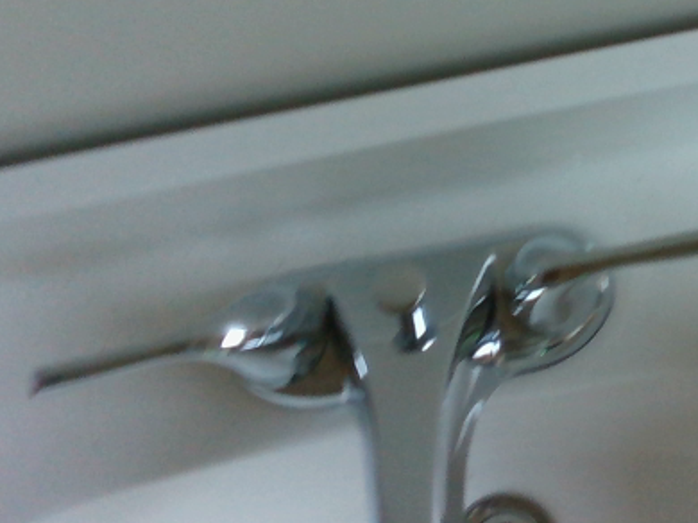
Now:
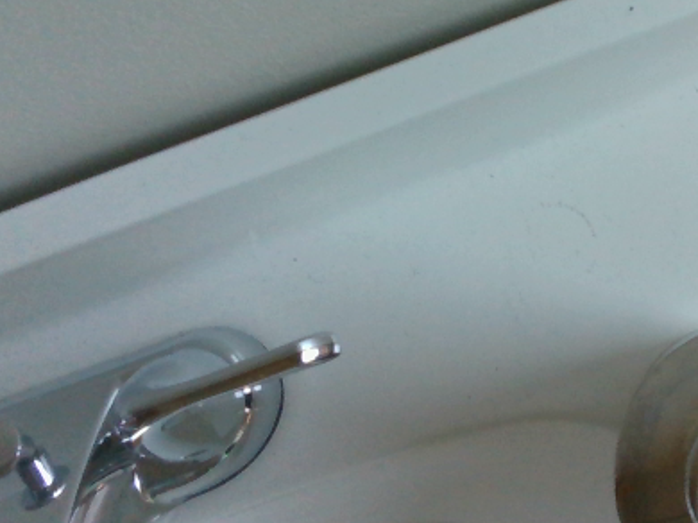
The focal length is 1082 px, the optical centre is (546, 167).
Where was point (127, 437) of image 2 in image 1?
[526, 296]
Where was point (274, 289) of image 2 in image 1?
[615, 203]
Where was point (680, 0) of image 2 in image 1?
out of view
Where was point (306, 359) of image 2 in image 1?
out of view
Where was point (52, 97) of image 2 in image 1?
out of view
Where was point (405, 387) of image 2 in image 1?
out of view
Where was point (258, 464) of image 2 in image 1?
[584, 354]
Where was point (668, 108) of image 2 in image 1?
out of view
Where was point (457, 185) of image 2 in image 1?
out of view
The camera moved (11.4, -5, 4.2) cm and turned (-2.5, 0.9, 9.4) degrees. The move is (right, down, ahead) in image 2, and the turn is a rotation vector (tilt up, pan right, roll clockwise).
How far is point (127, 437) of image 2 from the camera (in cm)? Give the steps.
In image 1: (526, 296)
Lens distortion: small
Without the rotation = (526, 296) rotated by (2.5, -0.9, -9.4) degrees = (527, 251)
Disparity in x = 527 - 127 = 400 px
Pixels from centre = 527 - 546 = -19 px
Depth = (focal length * move right - pixels from centre * move ahead) / disparity = (1082 * 11.4 - (-19) * 4.2) / 400 = (12334.8 - (-79.8)) / 400 = 12414.6 / 400 = 31.0 cm
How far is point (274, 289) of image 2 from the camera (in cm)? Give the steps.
In image 1: (615, 203)
Lens distortion: small
Without the rotation = (615, 203) rotated by (2.5, -0.9, -9.4) degrees = (599, 146)
Disparity in x = 599 - 274 = 325 px
Pixels from centre = 599 - 546 = 53 px
Depth = (focal length * move right - pixels from centre * move ahead) / disparity = (1082 * 11.4 - 53 * 4.2) / 325 = (12334.8 - 222.6) / 325 = 12112.2 / 325 = 37.3 cm
